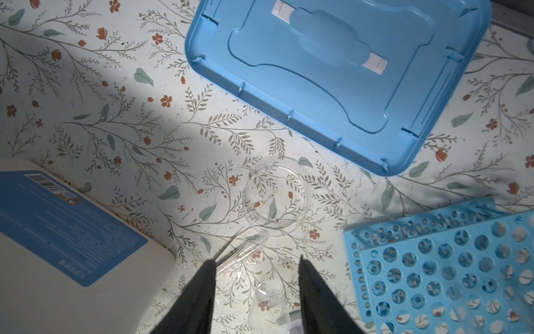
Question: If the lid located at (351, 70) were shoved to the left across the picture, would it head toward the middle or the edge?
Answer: the middle

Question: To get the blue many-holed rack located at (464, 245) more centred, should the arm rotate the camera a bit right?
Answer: yes

